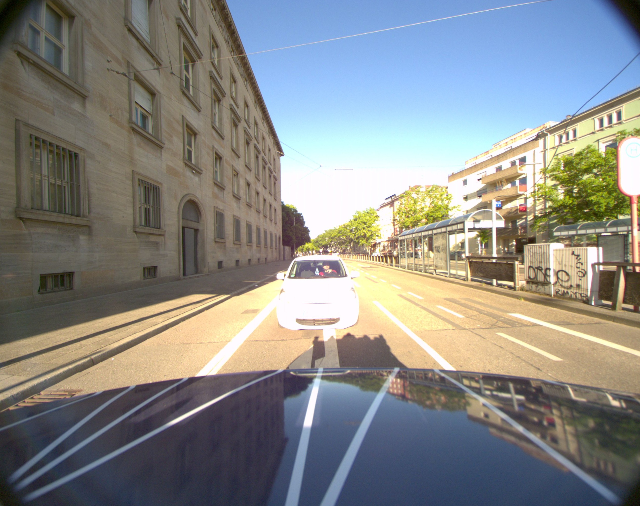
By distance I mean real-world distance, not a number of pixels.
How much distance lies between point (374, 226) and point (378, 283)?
182 ft

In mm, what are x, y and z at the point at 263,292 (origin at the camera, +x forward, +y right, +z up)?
(9917, -2562, -1639)

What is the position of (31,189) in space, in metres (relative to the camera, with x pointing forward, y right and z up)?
(5.77, -7.43, 1.69)

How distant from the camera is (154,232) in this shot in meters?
9.85

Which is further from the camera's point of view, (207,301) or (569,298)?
(207,301)

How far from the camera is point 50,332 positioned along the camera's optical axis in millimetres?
4654

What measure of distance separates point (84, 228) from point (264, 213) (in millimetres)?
22384

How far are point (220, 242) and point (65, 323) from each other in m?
11.3

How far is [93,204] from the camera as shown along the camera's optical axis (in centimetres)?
736

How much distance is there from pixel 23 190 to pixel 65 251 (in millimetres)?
1766

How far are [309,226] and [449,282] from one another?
53221 mm

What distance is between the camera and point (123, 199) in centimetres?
846

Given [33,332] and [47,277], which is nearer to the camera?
[33,332]

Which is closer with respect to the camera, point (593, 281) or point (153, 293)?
point (593, 281)

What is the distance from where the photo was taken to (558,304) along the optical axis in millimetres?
5829

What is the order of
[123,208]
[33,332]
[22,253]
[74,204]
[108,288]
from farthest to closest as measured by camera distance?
[123,208] → [108,288] → [74,204] → [22,253] → [33,332]

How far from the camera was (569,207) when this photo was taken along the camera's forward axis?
2268 cm

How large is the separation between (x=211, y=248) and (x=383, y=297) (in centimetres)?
1212

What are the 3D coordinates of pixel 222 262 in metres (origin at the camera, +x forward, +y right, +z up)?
(16.68, -7.34, -0.53)

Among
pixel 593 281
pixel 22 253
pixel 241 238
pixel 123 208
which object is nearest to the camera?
pixel 593 281

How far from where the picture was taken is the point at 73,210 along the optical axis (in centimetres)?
680

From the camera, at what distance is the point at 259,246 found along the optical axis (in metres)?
26.1

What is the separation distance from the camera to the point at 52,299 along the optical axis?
6.17m
